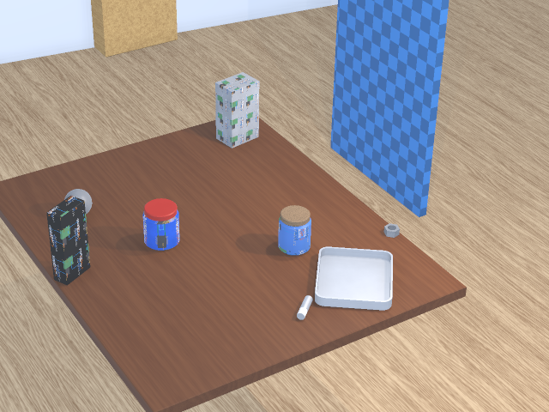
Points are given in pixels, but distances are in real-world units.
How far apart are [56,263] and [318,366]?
107.5 cm

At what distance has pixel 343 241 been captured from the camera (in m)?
2.759

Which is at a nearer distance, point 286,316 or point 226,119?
point 286,316

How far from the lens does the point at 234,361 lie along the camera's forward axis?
2397mm

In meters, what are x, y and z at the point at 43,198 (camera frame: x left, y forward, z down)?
(0.573, 2.890, -0.018)

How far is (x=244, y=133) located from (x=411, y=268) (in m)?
0.679

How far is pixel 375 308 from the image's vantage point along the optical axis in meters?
2.545

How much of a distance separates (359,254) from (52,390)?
3.594 ft

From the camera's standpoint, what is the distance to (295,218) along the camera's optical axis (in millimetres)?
2664

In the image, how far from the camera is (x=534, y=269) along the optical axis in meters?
3.812

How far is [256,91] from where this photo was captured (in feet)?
10.086

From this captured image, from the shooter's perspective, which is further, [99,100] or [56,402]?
[99,100]

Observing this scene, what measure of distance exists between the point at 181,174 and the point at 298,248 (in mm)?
459

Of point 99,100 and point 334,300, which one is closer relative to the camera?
point 334,300

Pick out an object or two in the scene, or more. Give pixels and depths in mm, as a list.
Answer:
- tray (354, 278): 2634 mm

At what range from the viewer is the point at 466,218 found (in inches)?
159.50

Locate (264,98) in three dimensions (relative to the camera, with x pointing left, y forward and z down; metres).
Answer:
(0.040, 4.755, -0.439)

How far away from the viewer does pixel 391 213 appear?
4.070 metres
